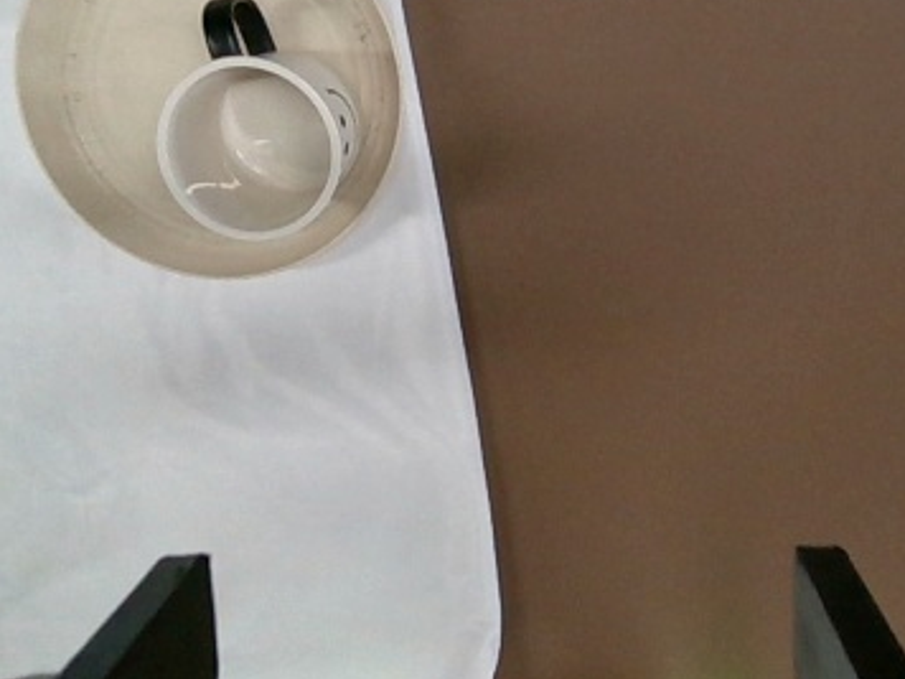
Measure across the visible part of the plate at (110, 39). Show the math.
Real size ≈ 22.0 cm
Opposite edges: (19, 83), (397, 83)
Size in pixels = 397 − 19 = 378 px
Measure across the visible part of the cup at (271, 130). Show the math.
Real size ≈ 9.7 cm
Opposite edges: (173, 89), (351, 164)
Size in pixels = √((351 − 173)² + (164 − 89)²) = 193 px
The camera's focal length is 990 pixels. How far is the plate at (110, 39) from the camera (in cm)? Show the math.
Depth = focal length × real size / size in pixels = 990 × 22.0 / 378 = 57.6 cm
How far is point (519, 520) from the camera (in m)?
0.652
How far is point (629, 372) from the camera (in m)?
0.625
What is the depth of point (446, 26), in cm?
57.8
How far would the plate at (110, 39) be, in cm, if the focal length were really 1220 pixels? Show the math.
Depth = focal length × real size / size in pixels = 1220 × 22.0 / 378 = 71.0 cm
